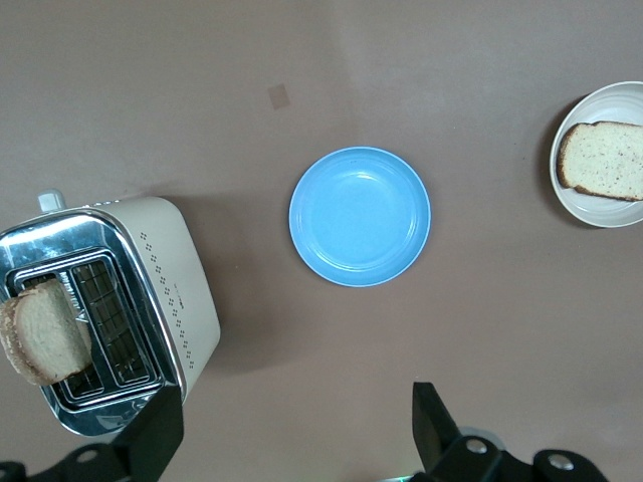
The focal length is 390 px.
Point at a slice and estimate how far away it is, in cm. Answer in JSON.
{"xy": [601, 153], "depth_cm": 54.4}
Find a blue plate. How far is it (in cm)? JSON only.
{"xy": [360, 206], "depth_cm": 55.8}
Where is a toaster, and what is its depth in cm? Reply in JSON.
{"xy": [124, 256], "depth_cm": 39.0}
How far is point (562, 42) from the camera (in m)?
0.53
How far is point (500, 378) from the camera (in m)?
0.62
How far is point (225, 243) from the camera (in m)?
0.57
